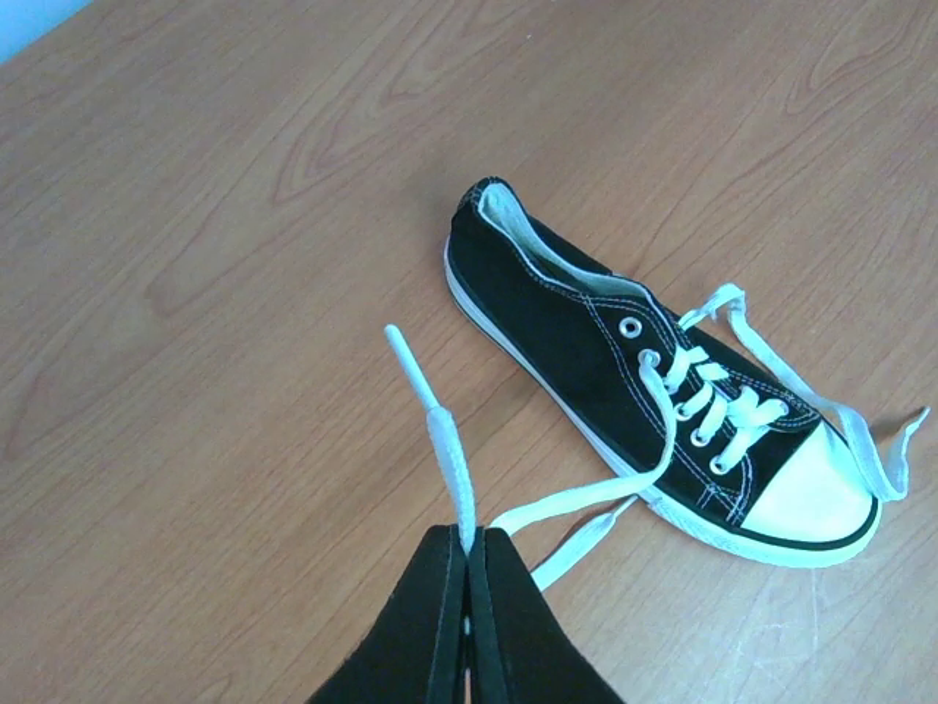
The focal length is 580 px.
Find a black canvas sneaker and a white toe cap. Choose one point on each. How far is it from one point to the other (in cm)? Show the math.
Black canvas sneaker: pixel (727, 446), depth ≈ 26.6 cm
White toe cap: pixel (815, 502), depth ≈ 26.6 cm
Offset across the image ≈ 4.9 cm
Depth offset = 26.6 − 26.6 = 0.0 cm
Distance = √(offset across the image² + depth offset²) = √(4.9² + 0.0²) = 4.9 cm
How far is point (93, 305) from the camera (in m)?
0.323
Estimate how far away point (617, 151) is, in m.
0.357
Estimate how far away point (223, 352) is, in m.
0.317
